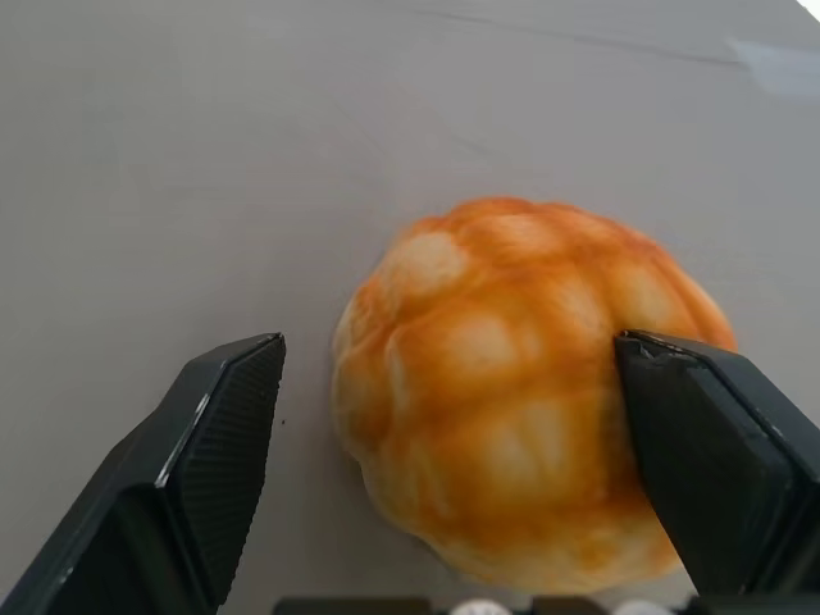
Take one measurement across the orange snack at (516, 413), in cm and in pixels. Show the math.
Actual size ≈ 7.5 cm
Opposite edges: (473, 577), (571, 206)
Apparent size = √((571 − 473)² + (577 − 206)²) = 384 px
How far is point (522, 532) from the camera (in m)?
0.08
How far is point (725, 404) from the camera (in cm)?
6.5
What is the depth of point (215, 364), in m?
0.07
